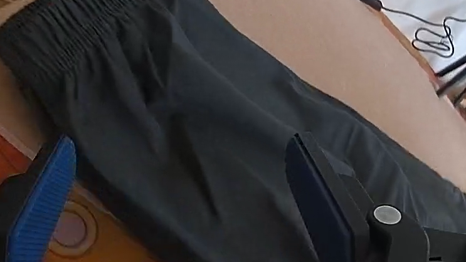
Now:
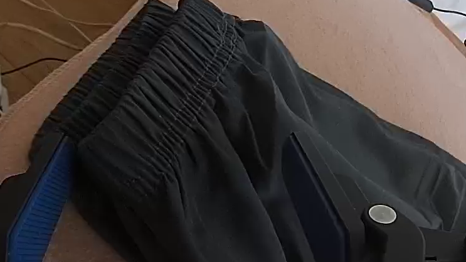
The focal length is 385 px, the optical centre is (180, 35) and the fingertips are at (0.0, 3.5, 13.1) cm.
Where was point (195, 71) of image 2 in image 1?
[104, 2]
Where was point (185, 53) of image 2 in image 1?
out of view
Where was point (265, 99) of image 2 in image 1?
[165, 33]
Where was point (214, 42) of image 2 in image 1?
out of view
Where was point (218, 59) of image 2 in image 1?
out of view
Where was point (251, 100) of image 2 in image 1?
[152, 33]
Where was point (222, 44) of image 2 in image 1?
out of view
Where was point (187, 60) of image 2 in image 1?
out of view
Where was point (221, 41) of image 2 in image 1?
out of view
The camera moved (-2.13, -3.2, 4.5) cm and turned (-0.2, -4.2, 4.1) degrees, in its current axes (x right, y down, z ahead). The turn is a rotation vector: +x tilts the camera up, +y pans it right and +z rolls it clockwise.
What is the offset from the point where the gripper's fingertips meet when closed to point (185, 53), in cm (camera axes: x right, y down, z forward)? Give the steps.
In image 1: out of view, so can't triangulate
Estimated depth ≈ 14.2 cm
Right of the camera = (x − centre x) × depth / focal length = (185 − 180) × 14.2 / 385 = 0.2 cm
Down from the camera = (y − centre y) × depth / focal length = (53 − 35) × 14.2 / 385 = 0.7 cm
Offset = (right, down, depth) − fingertips = (0.2, 0.7, 14.2) − (0.0, 3.5, 13.1) = (0.2, -2.8, 1.1) cm
Between the fingers? no
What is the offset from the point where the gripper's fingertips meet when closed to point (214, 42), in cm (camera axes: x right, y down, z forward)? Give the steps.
In image 1: out of view, so can't triangulate
Estimated depth ≈ 15.0 cm
Right of the camera = (x − centre x) × depth / focal length = (214 − 180) × 15.0 / 385 = 1.3 cm
Down from the camera = (y − centre y) × depth / focal length = (42 − 35) × 15.0 / 385 = 0.3 cm
Offset = (right, down, depth) − fingertips = (1.3, 0.3, 15.0) − (0.0, 3.5, 13.1) = (1.3, -3.2, 1.9) cm
Between the fingers? no
